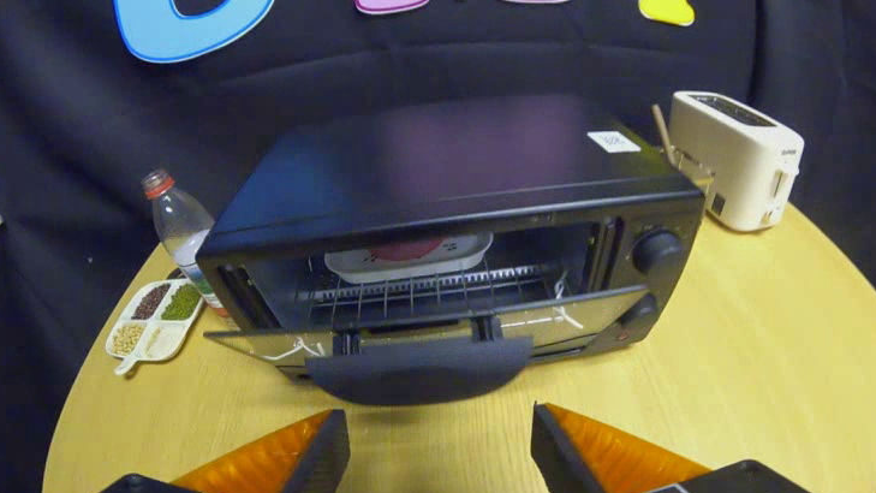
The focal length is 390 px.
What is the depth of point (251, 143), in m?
0.65
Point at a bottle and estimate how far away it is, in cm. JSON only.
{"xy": [180, 218], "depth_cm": 34.7}
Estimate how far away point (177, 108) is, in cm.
56.7
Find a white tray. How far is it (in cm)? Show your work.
Location: (458, 254)
Edge pixels: (333, 270), (485, 250)
Size in pixels = sqrt((485 - 333)^2 + (270 - 250)^2) = 153 px
True size: about 13.4 cm
Distance from the camera = focal length * true size / size in pixels = 390 * 13.4 / 153 = 34.2 cm
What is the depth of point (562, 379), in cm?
30.8
